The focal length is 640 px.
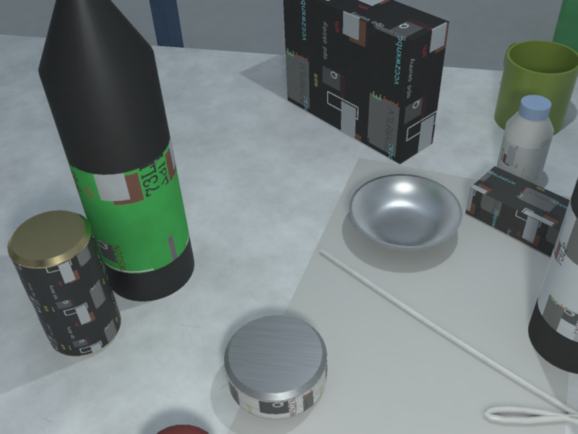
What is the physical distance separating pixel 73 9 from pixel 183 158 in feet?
1.137

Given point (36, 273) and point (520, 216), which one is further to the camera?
point (520, 216)

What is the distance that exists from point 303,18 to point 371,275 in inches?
13.03

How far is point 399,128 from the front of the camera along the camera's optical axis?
2.411ft

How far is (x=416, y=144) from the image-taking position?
0.767m

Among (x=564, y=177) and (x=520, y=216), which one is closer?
(x=520, y=216)

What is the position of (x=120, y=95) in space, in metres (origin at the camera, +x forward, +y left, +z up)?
(0.476, 0.125, 0.089)

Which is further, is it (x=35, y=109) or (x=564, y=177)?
(x=35, y=109)

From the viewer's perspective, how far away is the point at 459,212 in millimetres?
654

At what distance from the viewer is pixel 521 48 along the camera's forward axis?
2.615 feet

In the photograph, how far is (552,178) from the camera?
0.735 metres

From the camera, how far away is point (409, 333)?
57.9 cm

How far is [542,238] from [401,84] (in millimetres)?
218

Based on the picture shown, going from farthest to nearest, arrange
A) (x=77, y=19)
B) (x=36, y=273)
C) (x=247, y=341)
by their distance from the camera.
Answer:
1. (x=247, y=341)
2. (x=36, y=273)
3. (x=77, y=19)

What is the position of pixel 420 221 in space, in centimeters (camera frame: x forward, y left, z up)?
(68.3, -14.0, -0.5)

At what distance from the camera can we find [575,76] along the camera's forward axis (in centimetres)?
75.0

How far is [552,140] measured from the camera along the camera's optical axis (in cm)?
78.8

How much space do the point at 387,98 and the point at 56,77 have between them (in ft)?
1.254

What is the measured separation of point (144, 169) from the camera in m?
0.525

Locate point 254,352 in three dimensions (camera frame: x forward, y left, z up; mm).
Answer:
(528, 28, -111)

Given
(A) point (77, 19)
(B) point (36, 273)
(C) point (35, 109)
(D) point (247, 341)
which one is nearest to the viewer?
(A) point (77, 19)

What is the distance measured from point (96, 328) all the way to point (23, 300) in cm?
11.6

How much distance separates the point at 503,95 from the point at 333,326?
39.1 cm
